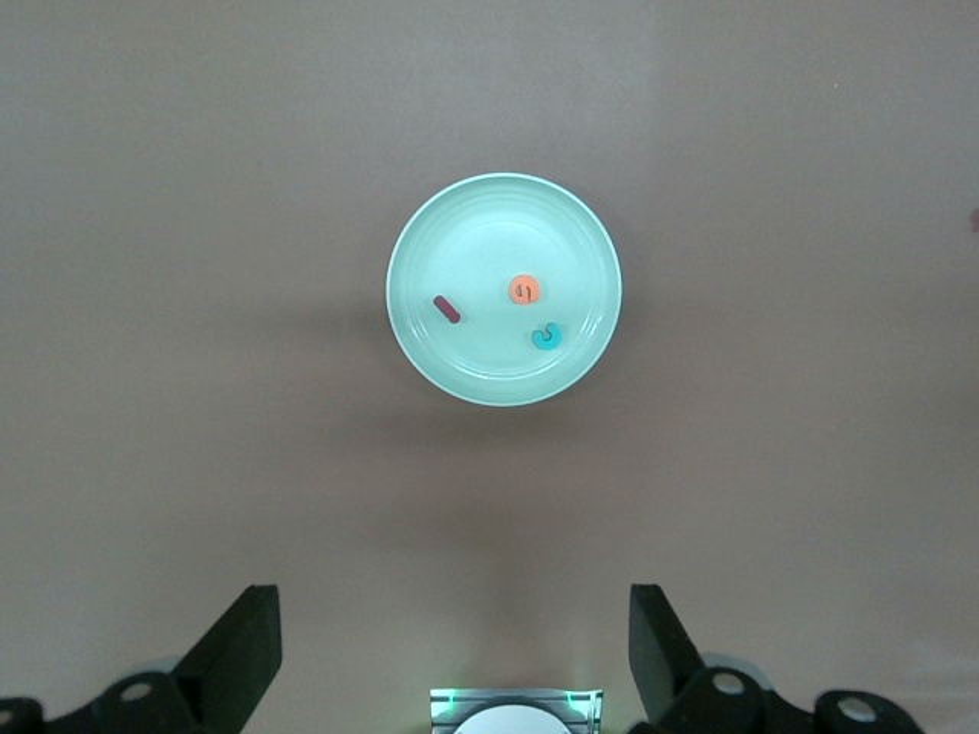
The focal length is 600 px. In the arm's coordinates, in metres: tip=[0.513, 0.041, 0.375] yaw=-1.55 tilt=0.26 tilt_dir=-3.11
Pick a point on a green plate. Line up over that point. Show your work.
Green plate: pixel (505, 279)
Where the gripper would land: (479, 299)
Error right in the picture ≈ 0.022 m
Error up in the picture ≈ 0.018 m
Picture right, in the arm's axes = (cos(yaw), sin(yaw)) = (cos(-1.55), sin(-1.55)) = (0.021, -1.000)
Picture up, in the arm's axes = (-sin(yaw), cos(yaw)) = (1.000, 0.021)
Move = error right × picture right + error up × picture up = 0.022 × (0.021, -1.000) + 0.018 × (1.000, 0.021) = (0.018, -0.022) m
Goal = tip + move = (0.513, 0.041) + (0.018, -0.022) = (0.531, 0.019) m
Length of the move = √(0.018² + (-0.022)²) = 0.028 m
Lined up before moving (within 0.02 m)? 0.028 ≥ 0.02, so no
